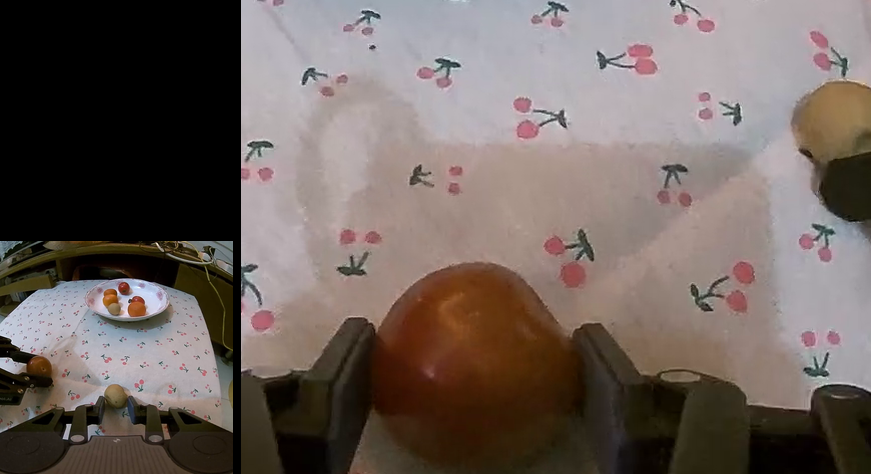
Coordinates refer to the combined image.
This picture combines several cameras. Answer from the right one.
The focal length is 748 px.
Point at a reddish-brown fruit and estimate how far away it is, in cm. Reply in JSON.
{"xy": [472, 361], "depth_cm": 13.2}
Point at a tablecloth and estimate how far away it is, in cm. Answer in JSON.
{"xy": [365, 91], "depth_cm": 20.9}
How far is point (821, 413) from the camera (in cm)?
8.8
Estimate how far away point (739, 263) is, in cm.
18.3
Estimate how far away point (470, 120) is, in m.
0.20
